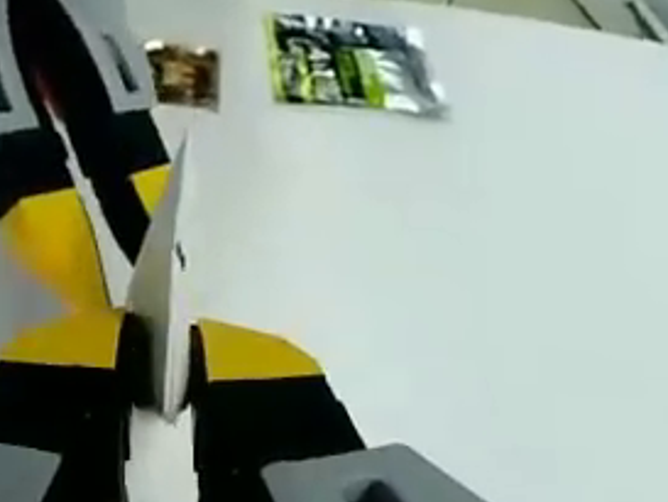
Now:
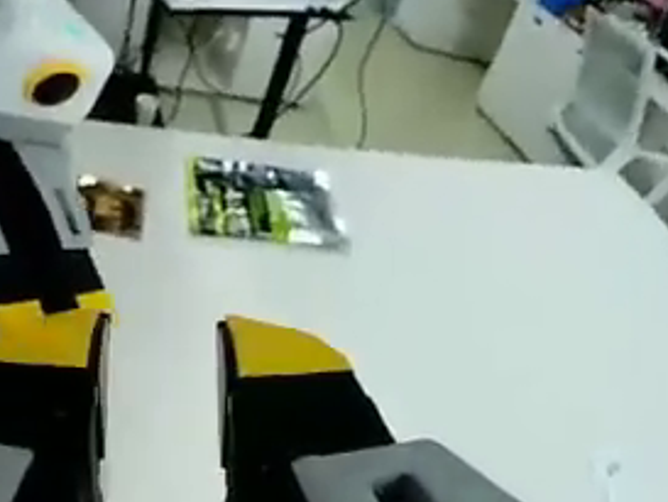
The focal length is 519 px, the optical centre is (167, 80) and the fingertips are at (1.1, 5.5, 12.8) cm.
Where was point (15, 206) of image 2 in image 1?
[50, 64]
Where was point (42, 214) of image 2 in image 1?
[87, 68]
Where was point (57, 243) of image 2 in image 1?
[108, 105]
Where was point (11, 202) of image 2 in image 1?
[43, 58]
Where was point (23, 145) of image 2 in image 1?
out of view
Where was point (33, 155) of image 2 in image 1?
out of view
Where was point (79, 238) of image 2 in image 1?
[136, 97]
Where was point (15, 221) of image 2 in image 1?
[49, 83]
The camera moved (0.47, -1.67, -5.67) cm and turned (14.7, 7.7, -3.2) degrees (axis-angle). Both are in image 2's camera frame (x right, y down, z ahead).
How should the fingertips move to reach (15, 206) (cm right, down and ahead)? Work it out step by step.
Match in image 1: (50, 64)
Lens distortion: too large to triangulate
Depth ≈ 23.9 cm
Right of the camera ≈ -7.4 cm
Down from the camera ≈ 6.1 cm
Offset = (right, down, depth) - fingertips = (-7.4, 6.1, 23.9) - (1.1, 5.5, 12.8) = (-8.5, 0.6, 11.1) cm
Would the fingertips close on that exact spot? no
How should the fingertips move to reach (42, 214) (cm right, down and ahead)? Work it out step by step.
Match in image 1: (87, 68)
Lens distortion: too large to triangulate
Depth ≈ 24.4 cm
Right of the camera ≈ -6.1 cm
Down from the camera ≈ 6.6 cm
Offset = (right, down, depth) - fingertips = (-6.1, 6.6, 24.4) - (1.1, 5.5, 12.8) = (-7.2, 1.1, 11.6) cm
Would the fingertips close on that exact spot? no
